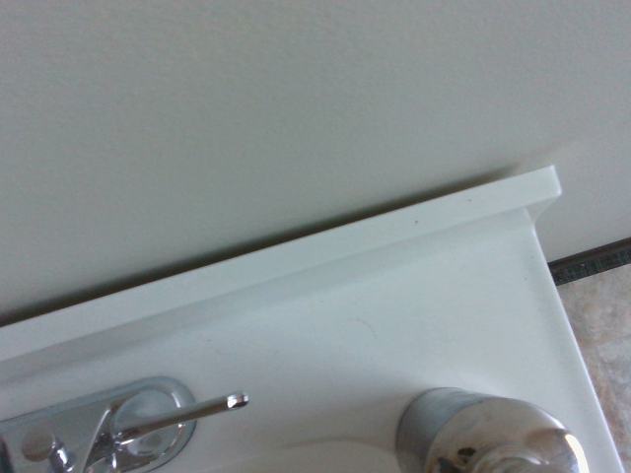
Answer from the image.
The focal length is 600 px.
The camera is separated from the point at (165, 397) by 36.0 cm.
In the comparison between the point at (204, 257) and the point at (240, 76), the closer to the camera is the point at (240, 76).
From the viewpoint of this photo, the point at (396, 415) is 36.7 cm away.
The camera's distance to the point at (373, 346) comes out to 37.6 cm.
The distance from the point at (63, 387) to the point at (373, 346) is 19.2 cm.
